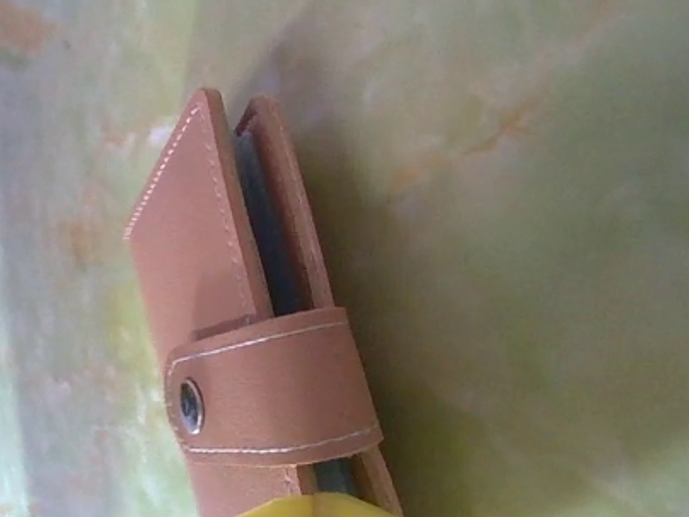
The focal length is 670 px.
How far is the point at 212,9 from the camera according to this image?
0.15 metres

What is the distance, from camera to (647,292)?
0.277 ft

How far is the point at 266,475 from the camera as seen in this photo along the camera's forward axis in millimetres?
110

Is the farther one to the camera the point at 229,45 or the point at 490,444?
the point at 229,45

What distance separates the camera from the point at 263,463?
101 millimetres

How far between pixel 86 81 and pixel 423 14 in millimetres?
146

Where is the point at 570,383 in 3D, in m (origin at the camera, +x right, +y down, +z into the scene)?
(0.031, 0.017, 0.094)

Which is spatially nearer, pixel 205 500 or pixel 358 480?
pixel 358 480

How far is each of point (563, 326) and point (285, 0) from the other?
8.2cm

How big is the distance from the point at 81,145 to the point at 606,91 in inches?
7.39

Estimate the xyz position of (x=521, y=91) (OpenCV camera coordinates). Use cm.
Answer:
(2.4, -2.3, 9.4)

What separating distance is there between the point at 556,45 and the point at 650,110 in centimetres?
1.5

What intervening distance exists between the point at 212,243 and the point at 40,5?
17.3cm

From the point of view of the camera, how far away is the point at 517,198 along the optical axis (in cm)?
9.7

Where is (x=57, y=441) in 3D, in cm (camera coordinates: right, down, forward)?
(-13.5, 8.6, 30.1)

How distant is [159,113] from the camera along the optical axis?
17.7 cm

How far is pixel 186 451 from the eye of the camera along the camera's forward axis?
0.399ft

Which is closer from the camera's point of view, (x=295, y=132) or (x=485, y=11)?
(x=485, y=11)

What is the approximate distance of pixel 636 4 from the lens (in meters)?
0.08

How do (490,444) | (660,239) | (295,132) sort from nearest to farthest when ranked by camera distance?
(660,239), (490,444), (295,132)

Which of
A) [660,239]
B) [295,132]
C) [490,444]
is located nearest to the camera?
[660,239]

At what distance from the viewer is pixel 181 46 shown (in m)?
0.16

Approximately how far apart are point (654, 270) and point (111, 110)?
0.17 meters
